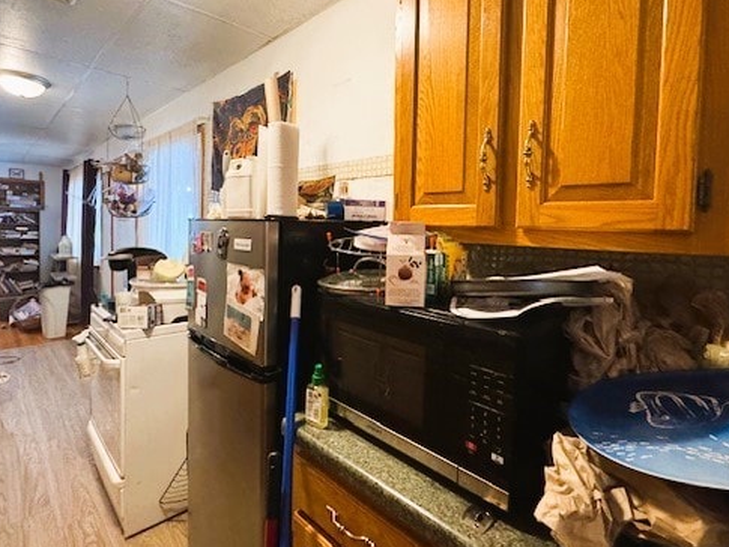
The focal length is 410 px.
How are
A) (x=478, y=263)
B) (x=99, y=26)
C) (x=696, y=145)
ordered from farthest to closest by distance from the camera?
(x=99, y=26) → (x=478, y=263) → (x=696, y=145)

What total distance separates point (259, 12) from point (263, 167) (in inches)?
39.5

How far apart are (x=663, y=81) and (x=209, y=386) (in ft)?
4.79

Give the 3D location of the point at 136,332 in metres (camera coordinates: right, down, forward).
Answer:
(-1.03, 0.26, 1.87)

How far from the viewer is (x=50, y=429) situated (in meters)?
2.92

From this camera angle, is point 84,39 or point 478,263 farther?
point 84,39

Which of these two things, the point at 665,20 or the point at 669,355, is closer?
the point at 665,20

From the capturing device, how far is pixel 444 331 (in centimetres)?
83

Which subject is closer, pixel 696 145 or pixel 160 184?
pixel 696 145

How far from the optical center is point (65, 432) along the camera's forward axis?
2887 mm

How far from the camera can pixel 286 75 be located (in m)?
2.00

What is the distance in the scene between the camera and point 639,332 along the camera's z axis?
0.81 metres

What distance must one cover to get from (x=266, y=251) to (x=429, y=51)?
27.3 inches

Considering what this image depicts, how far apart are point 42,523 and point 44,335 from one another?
3.91 metres

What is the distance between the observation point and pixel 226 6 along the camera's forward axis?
5.68ft

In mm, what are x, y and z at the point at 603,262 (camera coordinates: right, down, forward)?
(619, -34, 1073)

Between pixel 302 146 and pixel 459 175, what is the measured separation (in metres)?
1.21

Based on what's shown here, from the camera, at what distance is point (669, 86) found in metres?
0.67

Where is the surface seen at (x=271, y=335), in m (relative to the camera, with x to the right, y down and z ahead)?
(-0.27, 0.17, 1.19)

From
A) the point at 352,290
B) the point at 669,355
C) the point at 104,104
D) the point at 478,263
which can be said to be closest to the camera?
the point at 669,355

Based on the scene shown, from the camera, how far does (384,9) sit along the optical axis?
1518mm

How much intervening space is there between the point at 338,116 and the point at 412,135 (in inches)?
31.1

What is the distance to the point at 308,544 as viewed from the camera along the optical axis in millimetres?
1089
